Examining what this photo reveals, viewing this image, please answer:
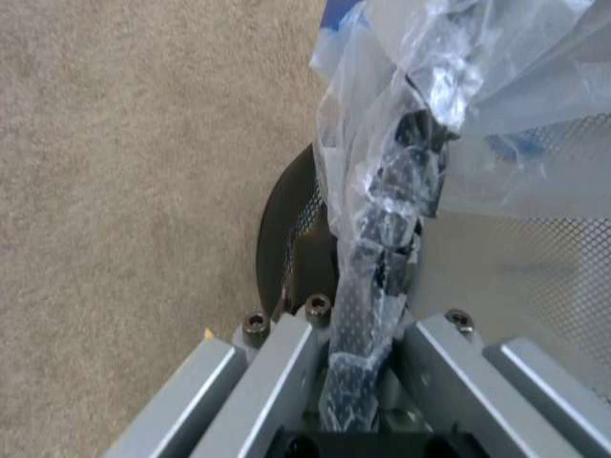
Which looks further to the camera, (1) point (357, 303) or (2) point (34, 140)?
(2) point (34, 140)

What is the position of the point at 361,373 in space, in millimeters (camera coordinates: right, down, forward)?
(16, 31, 90)

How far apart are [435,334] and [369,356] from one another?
1.9 cm

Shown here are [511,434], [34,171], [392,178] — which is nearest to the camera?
[511,434]

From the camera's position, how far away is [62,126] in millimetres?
321

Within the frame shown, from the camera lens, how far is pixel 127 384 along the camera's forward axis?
330 millimetres

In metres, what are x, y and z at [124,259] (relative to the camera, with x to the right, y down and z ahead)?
(-0.197, 0.023, 0.332)

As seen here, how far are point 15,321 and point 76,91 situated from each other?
18.8cm

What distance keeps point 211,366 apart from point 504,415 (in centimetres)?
6.7

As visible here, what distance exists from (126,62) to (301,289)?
335 millimetres

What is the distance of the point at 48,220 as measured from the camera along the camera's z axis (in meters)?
0.316

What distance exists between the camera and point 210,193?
355 millimetres

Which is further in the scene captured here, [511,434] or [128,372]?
[128,372]

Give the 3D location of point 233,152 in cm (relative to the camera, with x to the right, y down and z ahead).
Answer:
(-8.5, -6.9, 36.2)

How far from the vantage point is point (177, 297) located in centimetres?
34.5

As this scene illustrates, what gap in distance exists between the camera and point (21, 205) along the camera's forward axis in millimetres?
311

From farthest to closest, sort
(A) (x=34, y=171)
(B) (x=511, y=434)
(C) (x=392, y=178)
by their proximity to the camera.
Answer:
(A) (x=34, y=171) > (C) (x=392, y=178) > (B) (x=511, y=434)

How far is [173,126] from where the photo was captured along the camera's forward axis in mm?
346

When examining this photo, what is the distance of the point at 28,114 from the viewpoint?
0.315 metres

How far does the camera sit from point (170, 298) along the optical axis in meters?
0.343

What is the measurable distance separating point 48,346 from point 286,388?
0.358 m

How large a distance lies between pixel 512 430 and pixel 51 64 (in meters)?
0.436

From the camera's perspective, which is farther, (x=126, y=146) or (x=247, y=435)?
(x=126, y=146)
